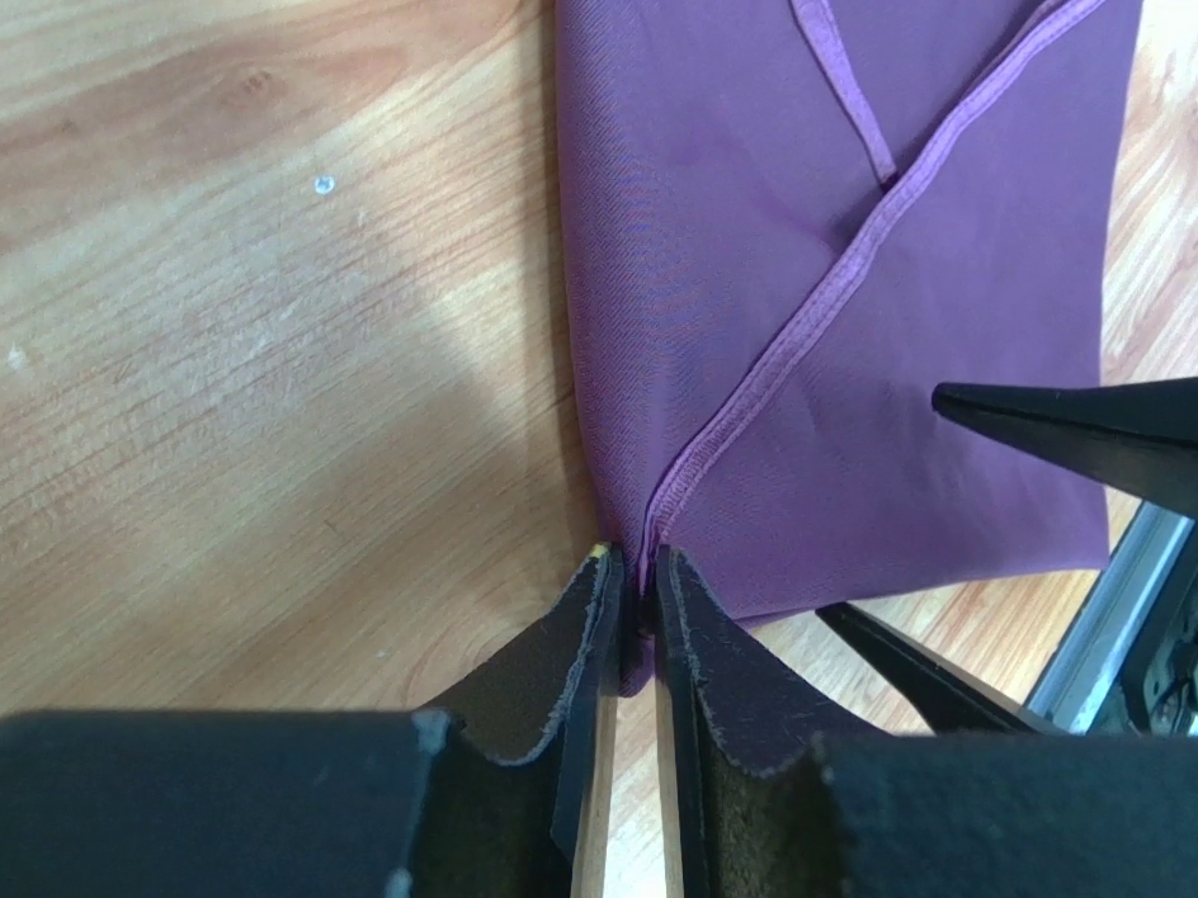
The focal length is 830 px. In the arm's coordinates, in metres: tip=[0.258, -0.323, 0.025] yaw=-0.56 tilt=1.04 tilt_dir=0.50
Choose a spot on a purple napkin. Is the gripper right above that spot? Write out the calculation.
Purple napkin: pixel (836, 156)
Where the gripper would land: (590, 559)
Error right in the image ≈ 0.069 m
Error up in the image ≈ 0.092 m
Image right, in the arm's axes = (cos(yaw), sin(yaw)) = (cos(-0.56), sin(-0.56)) = (0.847, -0.531)
Image up, in the arm's axes = (-sin(yaw), cos(yaw)) = (0.531, 0.847)
Move = error right × image right + error up × image up = 0.069 × (0.847, -0.531) + 0.092 × (0.531, 0.847) = (0.107, 0.041) m
Goal = tip + move = (0.258, -0.323) + (0.107, 0.041) = (0.365, -0.282) m
Distance to move = √(0.107² + 0.041²) = 0.115 m
Lined up (within 0.02 m)? 0.115 ≥ 0.02, so no
